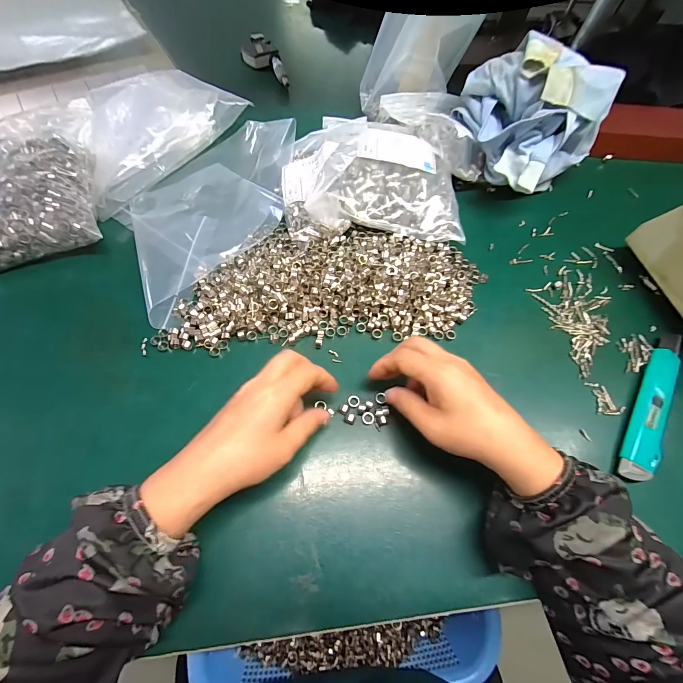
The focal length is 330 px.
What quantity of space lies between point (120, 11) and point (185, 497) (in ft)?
3.179

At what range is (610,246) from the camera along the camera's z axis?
421 millimetres

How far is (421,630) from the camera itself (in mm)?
356

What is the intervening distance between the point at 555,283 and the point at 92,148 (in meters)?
0.603

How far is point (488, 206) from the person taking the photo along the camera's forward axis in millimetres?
456

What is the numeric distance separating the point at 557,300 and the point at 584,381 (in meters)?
0.097

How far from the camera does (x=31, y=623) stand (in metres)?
0.168

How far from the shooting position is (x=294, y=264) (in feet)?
1.197

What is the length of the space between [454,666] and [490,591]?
0.500 feet

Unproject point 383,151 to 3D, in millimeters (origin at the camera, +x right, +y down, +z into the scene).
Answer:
(52, -234, 411)

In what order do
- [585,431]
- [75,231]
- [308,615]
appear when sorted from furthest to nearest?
[75,231], [585,431], [308,615]

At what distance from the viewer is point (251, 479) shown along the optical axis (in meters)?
0.218

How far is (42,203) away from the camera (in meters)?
0.342

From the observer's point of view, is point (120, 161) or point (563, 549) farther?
point (120, 161)

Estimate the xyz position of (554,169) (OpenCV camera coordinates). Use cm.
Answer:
(27.6, -22.2, 43.3)

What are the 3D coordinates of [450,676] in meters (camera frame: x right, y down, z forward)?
(0.102, 0.314, 0.314)

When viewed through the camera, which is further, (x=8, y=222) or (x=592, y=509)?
(x=8, y=222)

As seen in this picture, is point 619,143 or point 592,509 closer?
point 592,509

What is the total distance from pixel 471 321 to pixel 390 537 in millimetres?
228

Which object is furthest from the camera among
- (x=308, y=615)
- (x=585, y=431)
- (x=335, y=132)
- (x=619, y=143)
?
(x=619, y=143)

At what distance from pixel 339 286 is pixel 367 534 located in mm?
227

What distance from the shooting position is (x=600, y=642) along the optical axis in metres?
0.212

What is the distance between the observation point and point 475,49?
2.162ft
